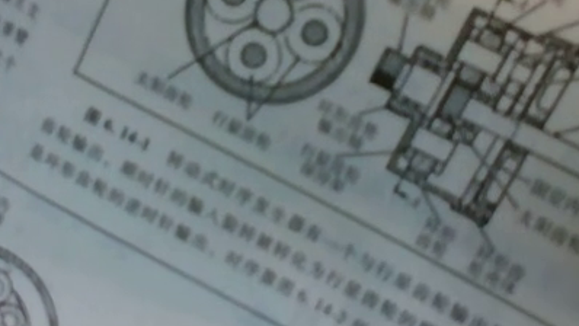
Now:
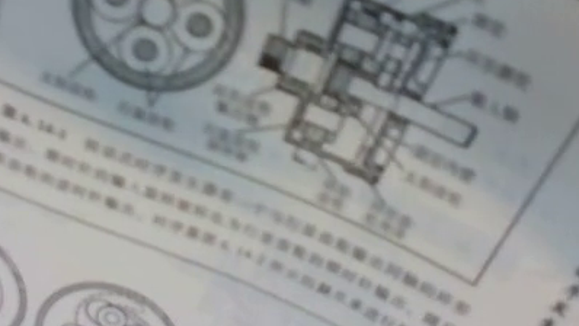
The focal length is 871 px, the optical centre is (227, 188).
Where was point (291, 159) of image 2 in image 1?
[392, 191]
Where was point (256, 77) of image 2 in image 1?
[366, 94]
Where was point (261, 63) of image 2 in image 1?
[373, 79]
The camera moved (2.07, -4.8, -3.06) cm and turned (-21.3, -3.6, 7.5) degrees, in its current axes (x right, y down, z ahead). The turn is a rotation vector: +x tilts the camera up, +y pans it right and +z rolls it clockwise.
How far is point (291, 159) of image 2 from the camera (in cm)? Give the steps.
Same point in image 1: (392, 191)
Lens distortion: small
Corrected for the turn = (392, 191) rotated by (21.3, 3.6, -7.5) degrees = (441, -178)
Disparity in y = -178 − 159 = -337 px
Pixels from centre = -178 − 188 = -366 px
Depth = (focal length × move down − pixels from centre × move ahead) ÷ disparity = (871 × (-4.8) − (-366) × (-3.06)) ÷ (-337) = (-4180.8 − 1119.96) ÷ (-337) = -5300.76 ÷ (-337) = 15.7 cm
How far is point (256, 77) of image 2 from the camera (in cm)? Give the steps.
Same point in image 1: (366, 94)
Lens distortion: small
Corrected for the turn = (366, 94) rotated by (21.3, 3.6, -7.5) degrees = (406, -293)
Disparity in y = -293 − 77 = -370 px
Pixels from centre = -293 − 188 = -481 px
Depth = (focal length × move down − pixels from centre × move ahead) ÷ disparity = (871 × (-4.8) − (-481) × (-3.06)) ÷ (-370) = (-4180.8 − 1471.86) ÷ (-370) = -5652.66 ÷ (-370) = 15.3 cm
